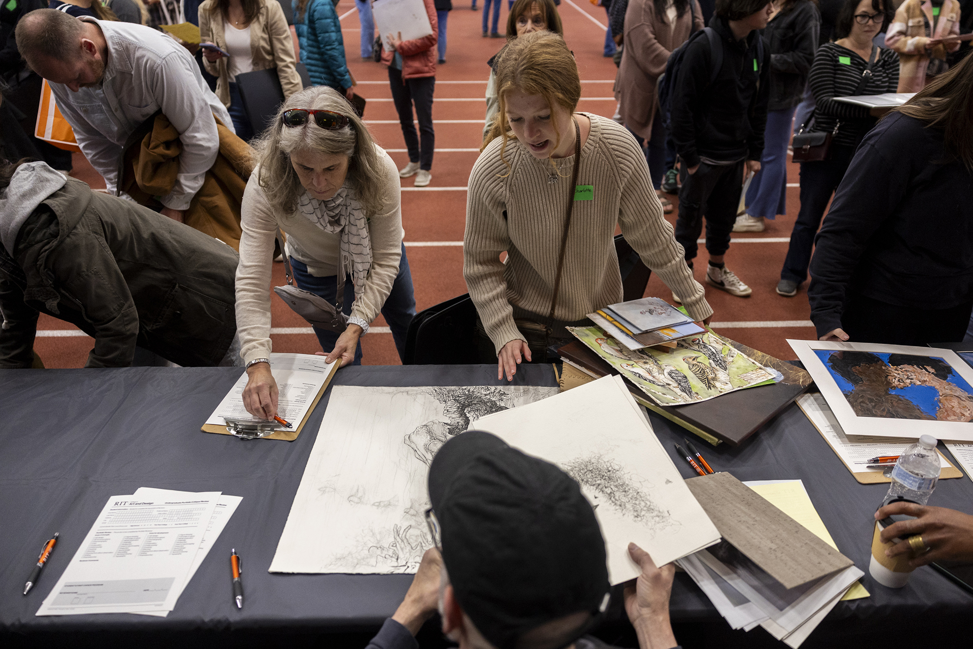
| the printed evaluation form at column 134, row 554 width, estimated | 7 in. |
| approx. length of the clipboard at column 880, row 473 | 12 in. |
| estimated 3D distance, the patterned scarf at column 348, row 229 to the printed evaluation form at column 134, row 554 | 32 in. |
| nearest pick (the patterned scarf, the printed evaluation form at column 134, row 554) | The printed evaluation form. |
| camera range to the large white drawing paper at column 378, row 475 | 47 in. |
